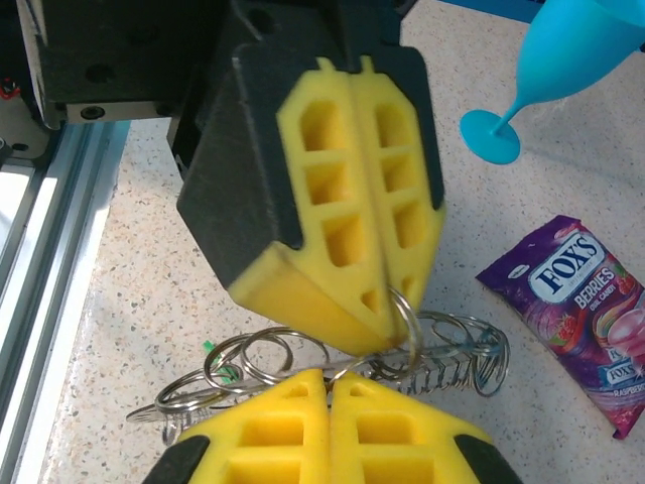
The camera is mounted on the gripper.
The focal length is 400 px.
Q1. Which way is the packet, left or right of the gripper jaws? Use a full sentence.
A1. Relative to the gripper, the packet is on the right.

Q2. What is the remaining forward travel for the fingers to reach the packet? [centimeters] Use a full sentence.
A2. Measured along the approach axis, the fingertips are short of the packet by 21.3 cm.

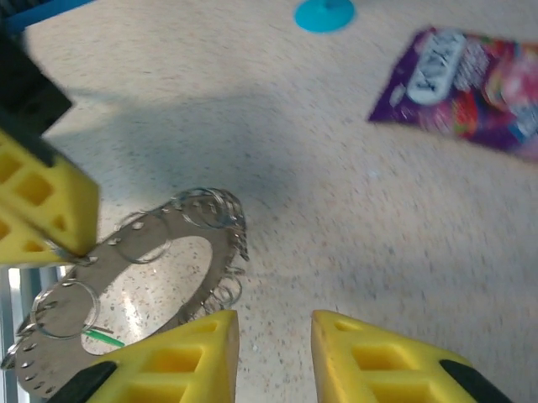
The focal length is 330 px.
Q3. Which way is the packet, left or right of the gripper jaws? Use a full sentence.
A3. Relative to the gripper, the packet is on the right.

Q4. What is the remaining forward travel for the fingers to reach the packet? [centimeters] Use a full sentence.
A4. Measured along the approach axis, the fingertips are short of the packet by 24.1 cm.

